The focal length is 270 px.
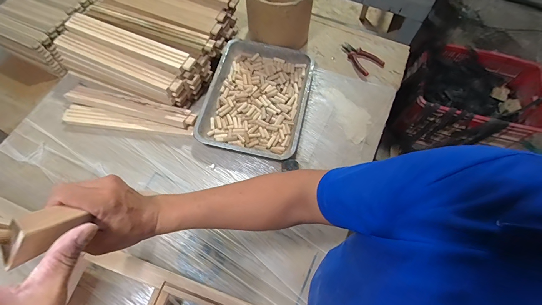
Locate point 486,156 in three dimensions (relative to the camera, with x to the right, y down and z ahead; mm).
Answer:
(184, 4, 233)

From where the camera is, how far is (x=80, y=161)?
0.776 meters

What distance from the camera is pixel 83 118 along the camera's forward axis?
811 millimetres

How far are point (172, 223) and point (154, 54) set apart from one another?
571mm

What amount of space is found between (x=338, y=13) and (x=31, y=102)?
1.879 metres

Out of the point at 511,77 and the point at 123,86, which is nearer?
the point at 123,86

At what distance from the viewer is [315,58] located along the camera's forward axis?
933mm

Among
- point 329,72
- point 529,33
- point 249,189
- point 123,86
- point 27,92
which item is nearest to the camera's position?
point 249,189

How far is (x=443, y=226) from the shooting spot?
0.224m

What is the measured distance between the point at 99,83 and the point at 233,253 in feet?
2.179

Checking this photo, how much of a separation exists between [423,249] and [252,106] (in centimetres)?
67.0

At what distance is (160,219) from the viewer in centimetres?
37.1

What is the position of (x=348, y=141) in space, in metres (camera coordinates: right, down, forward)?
(0.230, -0.034, 0.814)

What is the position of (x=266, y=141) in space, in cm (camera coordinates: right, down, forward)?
(-1.4, -3.1, 79.3)

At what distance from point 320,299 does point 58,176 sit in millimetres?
764

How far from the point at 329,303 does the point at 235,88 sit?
2.121 ft

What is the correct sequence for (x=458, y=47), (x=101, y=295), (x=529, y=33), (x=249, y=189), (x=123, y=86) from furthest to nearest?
1. (x=529, y=33)
2. (x=458, y=47)
3. (x=123, y=86)
4. (x=101, y=295)
5. (x=249, y=189)

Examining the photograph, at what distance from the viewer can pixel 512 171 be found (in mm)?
217

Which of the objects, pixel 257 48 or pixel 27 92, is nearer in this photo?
pixel 257 48

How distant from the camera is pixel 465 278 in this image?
0.200 m

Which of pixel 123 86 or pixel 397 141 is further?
pixel 397 141

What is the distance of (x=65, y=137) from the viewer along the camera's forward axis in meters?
0.801

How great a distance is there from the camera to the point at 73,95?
81.5 cm
